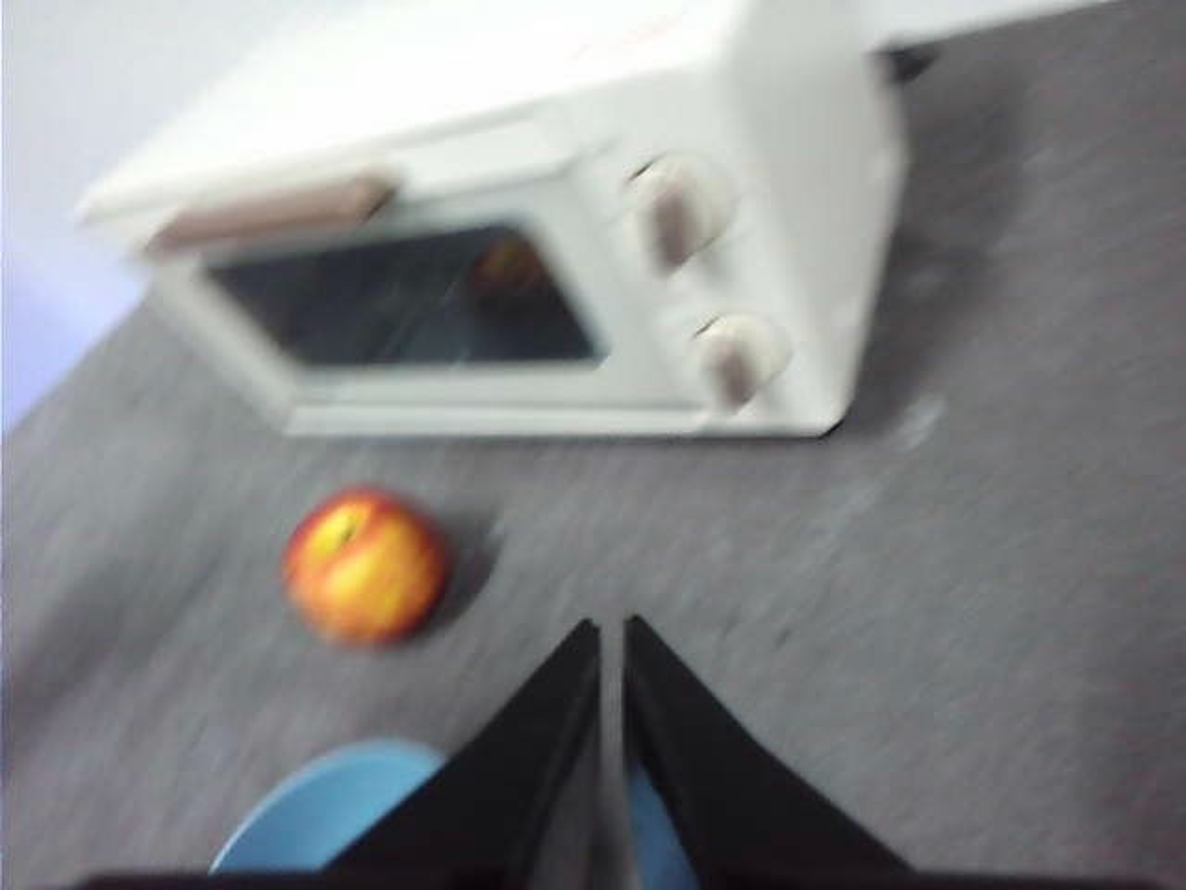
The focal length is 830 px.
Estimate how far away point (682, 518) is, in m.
0.399
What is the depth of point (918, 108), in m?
0.557
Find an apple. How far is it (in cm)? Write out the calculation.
Position in the image: (364, 557)
Edge pixels: (309, 513), (420, 623)
Span in pixels = √((420 - 309)² + (623 - 513)²) = 156 px
Actual span ≈ 7.5 cm
Depth = focal length × actual span / span in pixels = 830 × 7.5 / 156 = 39.9 cm
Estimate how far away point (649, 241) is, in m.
0.315
